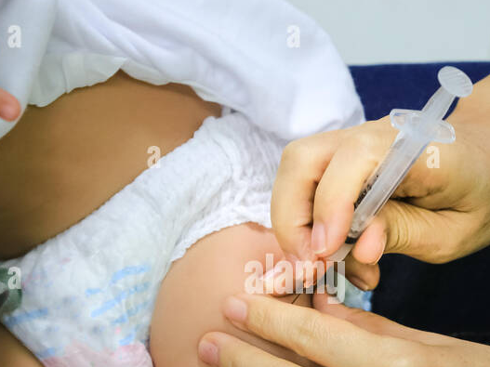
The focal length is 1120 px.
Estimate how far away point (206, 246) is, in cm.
49.3
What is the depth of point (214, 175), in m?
0.501
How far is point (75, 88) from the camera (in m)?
0.493
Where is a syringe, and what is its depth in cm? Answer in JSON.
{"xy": [406, 150], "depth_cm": 40.9}
